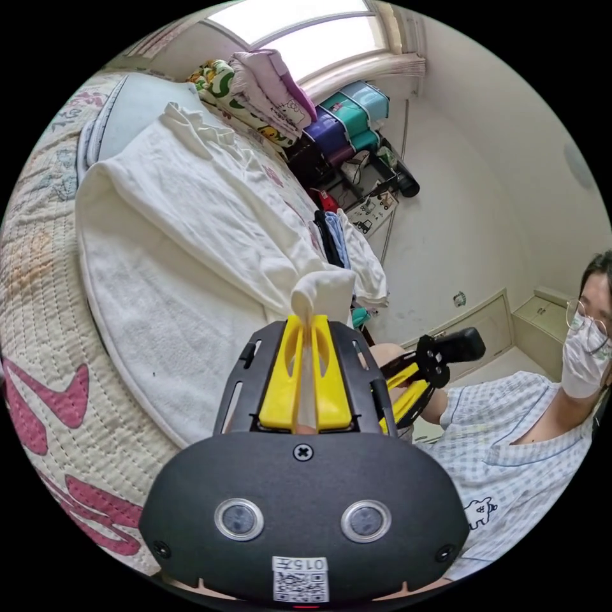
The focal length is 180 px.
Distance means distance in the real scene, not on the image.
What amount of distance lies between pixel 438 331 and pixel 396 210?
253.3cm

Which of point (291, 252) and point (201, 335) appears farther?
point (291, 252)

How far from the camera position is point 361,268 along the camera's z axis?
2.993ft

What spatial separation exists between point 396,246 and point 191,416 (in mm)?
3619

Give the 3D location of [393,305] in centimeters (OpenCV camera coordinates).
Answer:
(172.7, -14.5, 337.2)

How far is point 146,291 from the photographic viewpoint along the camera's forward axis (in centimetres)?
14.8

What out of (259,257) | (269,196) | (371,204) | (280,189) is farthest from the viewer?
(371,204)

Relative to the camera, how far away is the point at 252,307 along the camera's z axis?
11.20 inches

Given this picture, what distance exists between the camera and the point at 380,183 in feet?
7.329

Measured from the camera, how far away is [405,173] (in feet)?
7.191

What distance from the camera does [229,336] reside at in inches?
8.93

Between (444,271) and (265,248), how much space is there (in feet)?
12.273

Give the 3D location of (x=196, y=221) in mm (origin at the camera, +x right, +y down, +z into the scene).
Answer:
(-180, -148, 237)

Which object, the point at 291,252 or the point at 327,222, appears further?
the point at 327,222

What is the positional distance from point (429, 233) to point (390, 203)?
93.0 cm

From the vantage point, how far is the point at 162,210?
0.548ft

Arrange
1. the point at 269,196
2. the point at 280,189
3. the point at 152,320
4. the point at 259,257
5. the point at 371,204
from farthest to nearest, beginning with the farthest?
the point at 371,204, the point at 280,189, the point at 269,196, the point at 259,257, the point at 152,320

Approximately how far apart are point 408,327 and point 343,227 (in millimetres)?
3258

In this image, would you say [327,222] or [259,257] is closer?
[259,257]

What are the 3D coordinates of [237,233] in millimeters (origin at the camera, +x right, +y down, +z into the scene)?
(-138, -157, 322)

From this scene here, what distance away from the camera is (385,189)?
2.324 meters

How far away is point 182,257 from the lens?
200mm

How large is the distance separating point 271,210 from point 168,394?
436mm
